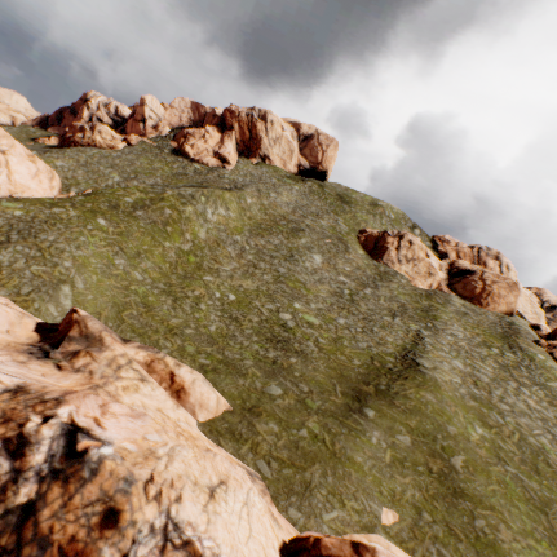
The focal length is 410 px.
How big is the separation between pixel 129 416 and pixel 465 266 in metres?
62.8

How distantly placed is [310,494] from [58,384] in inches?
511

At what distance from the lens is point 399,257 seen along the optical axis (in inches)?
2610

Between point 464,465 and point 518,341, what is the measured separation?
29547 mm

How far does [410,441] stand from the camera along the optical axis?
26474mm

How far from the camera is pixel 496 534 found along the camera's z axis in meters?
21.0

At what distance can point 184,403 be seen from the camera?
22.8 m

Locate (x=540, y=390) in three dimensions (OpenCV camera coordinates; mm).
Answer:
(24843, 10943, 41547)

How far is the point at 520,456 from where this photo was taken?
1160 inches

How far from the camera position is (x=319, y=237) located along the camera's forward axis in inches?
2546

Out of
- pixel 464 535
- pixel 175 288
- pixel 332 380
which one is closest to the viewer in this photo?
pixel 464 535

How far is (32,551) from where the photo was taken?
9116 mm

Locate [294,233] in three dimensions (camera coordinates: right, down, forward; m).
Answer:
(2.02, -6.45, 62.36)

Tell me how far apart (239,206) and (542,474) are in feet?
155

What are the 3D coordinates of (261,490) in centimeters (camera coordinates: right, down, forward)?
(-81, 992, 1854)

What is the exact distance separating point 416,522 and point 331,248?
1766 inches

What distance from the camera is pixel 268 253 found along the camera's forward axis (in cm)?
5319

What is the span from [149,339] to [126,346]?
5293mm

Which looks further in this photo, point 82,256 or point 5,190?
point 5,190

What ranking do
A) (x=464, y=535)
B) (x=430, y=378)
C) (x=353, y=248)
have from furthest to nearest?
(x=353, y=248) > (x=430, y=378) > (x=464, y=535)

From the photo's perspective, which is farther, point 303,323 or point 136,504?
point 303,323

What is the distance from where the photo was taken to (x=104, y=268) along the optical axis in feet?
110

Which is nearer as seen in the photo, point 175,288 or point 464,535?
point 464,535
